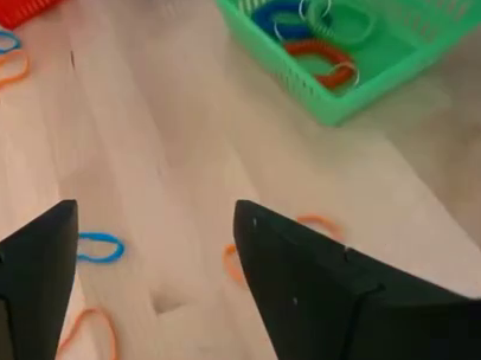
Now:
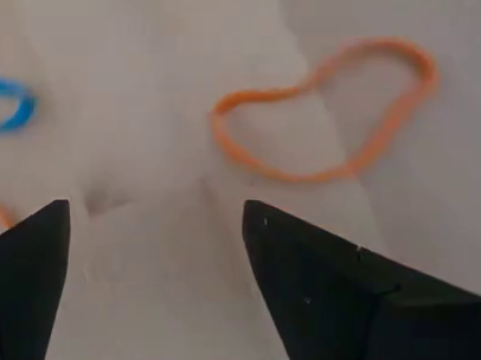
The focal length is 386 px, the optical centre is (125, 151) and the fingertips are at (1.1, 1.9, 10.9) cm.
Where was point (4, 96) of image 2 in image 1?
[107, 242]
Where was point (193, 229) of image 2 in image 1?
[217, 321]
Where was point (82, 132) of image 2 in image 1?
[152, 263]
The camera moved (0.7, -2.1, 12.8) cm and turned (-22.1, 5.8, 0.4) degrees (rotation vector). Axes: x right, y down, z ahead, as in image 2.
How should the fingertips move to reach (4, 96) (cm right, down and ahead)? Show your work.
In image 1: (107, 242)
Lens distortion: small
Without the rotation = (107, 242) rotated by (22.1, -5.8, -0.4) degrees = (68, 91)
Disparity in x = 68 − 4 = 64 px
Pixels from centre = 68 − 125 = -57 px
Depth = (focal length × move right − pixels from centre × move ahead) / disparity = (386 × 0.7 − (-57) × 12.8) / 64 = (270.2 − (-729.6)) / 64 = 999.8 / 64 = 15.6 cm
Right of the camera = (x − centre x) × depth / focal length = (4 − 125) × 15.6 / 386 = -4.9 cm
Down from the camera = (y − centre y) × depth / focal length = (96 − 151) × 15.6 / 386 = -2.2 cm
From the fingertips = (right, down, depth) − fingertips = (-4.9, -2.2, 15.6) − (1.1, 1.9, 10.9) = (-6.0, -4.1, 4.7) cm
If I closed now, would that point be between the fingertips? no
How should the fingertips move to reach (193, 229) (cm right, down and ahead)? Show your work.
In image 1: (217, 321)
Lens distortion: small
Without the rotation = (217, 321) rotated by (22.1, -5.8, -0.4) degrees = (171, 160)
Disparity in y = 160 − 229 = -69 px
Pixels from centre = 160 − 151 = 9 px
Depth = (focal length × move down − pixels from centre × move ahead) / disparity = (386 × (-2.1) − 9 × 12.8) / (-69) = (-810.6 − 115.2) / (-69) = -925.8 / (-69) = 13.4 cm
Right of the camera = (x − centre x) × depth / focal length = (193 − 125) × 13.4 / 386 = 2.4 cm
Down from the camera = (y − centre y) × depth / focal length = (229 − 151) × 13.4 / 386 = 2.7 cm
From the fingertips = (right, down, depth) − fingertips = (2.4, 2.7, 13.4) − (1.1, 1.9, 10.9) = (1.3, 0.8, 2.5) cm
If I closed now, would that point be between the fingertips? no
